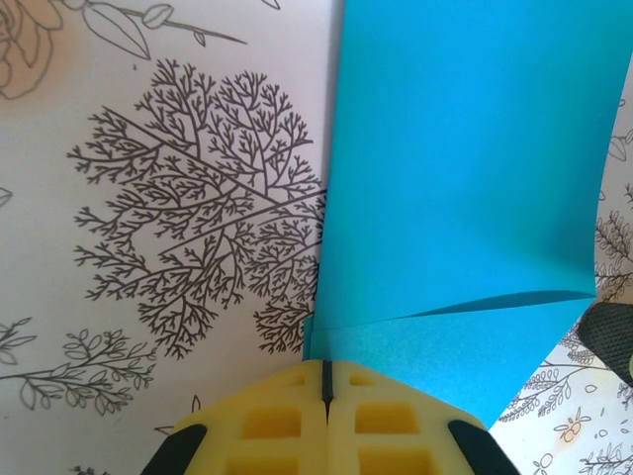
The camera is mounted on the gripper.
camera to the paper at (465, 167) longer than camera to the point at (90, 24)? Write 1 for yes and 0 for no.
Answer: 1
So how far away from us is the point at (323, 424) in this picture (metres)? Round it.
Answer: 0.06 metres
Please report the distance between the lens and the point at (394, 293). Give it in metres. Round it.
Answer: 0.10 metres
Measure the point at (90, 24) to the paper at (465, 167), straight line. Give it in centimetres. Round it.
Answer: 9 centimetres
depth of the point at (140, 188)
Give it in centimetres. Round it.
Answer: 7 centimetres
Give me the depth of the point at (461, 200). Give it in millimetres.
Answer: 103 millimetres
